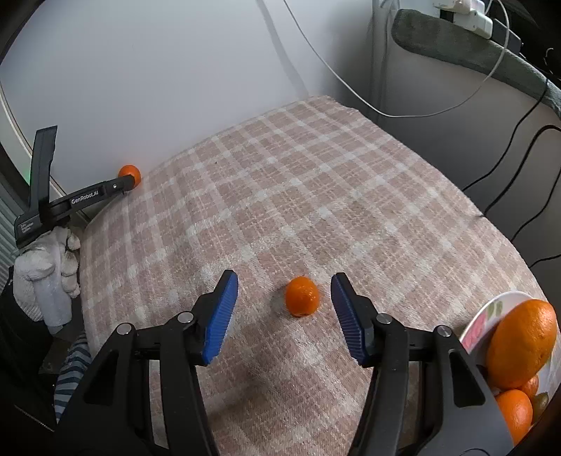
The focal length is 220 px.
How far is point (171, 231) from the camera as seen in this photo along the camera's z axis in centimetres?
20.1

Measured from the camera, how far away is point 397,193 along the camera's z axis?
0.198 meters

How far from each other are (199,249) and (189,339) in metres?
0.129

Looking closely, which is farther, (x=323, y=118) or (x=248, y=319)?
(x=323, y=118)

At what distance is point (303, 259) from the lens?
0.566 feet

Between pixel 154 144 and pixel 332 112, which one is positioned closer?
pixel 154 144

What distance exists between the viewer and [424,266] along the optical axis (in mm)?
152

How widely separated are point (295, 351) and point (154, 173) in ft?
0.936

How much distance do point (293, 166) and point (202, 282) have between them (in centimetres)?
15.4

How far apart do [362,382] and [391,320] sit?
81 mm

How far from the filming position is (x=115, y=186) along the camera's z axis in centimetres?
19.4

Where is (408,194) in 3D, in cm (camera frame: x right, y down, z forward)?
(13.1, -2.9, 19.6)

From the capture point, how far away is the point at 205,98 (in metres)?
0.257

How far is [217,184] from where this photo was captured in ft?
0.765

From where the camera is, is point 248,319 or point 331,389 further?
point 248,319

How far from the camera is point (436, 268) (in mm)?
150

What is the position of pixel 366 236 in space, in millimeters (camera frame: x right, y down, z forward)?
(73, 12, 177)

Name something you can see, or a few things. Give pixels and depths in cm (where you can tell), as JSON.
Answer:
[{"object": "flowered plate", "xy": [478, 328]}, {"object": "small mandarin", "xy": [302, 295], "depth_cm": 13.8}, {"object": "plaid cloth", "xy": [316, 196], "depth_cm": 20.8}]
